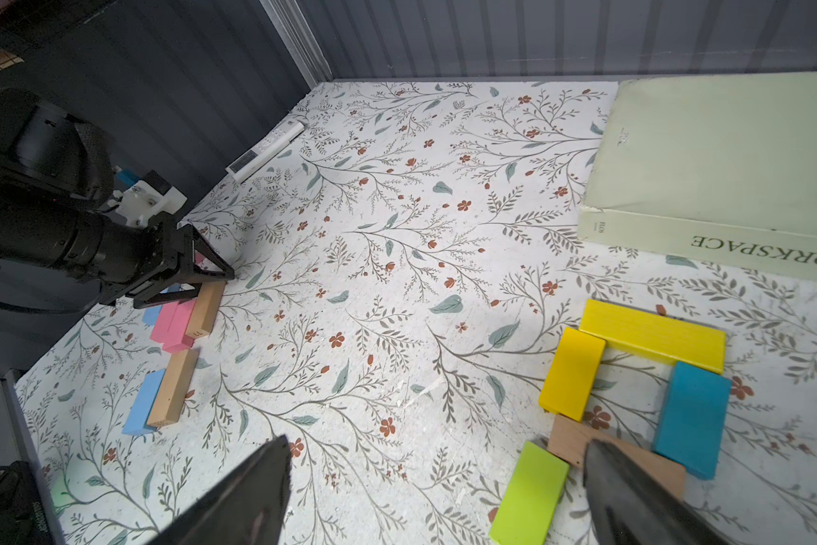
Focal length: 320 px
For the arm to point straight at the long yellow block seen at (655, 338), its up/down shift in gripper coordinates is 5.1 cm down.
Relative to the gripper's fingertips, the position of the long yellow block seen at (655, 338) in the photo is higher.
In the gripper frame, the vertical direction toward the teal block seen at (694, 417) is down.
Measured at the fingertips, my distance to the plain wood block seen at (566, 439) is 15.4 cm.
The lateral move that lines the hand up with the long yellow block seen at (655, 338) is 15.4 cm right.
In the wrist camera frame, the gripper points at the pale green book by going up.
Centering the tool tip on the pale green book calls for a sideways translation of 23.6 cm right.
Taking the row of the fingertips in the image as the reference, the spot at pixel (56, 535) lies below it.
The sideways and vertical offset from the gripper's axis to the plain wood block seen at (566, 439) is 8.3 cm right and 9.8 cm down.
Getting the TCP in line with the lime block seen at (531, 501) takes 5.6 cm right and 12.0 cm down.
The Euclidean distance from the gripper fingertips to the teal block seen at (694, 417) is 19.2 cm.
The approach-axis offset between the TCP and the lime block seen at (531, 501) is 5.9 cm.
